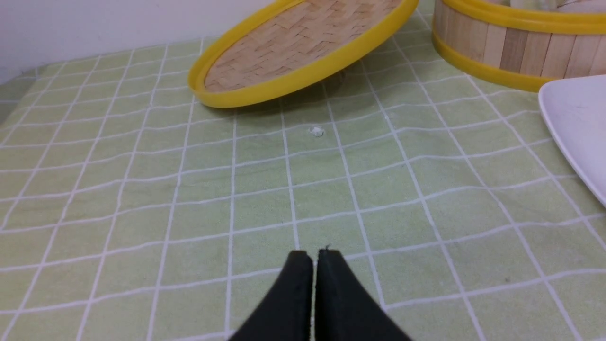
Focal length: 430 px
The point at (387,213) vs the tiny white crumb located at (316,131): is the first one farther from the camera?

No.

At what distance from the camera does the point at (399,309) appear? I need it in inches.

Roughly 10.0 in from the viewpoint.

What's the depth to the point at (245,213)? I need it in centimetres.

Close to 33.1 cm.

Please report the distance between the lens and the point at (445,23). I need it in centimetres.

Approximately 44.2 cm.

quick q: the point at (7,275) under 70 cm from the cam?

Yes.

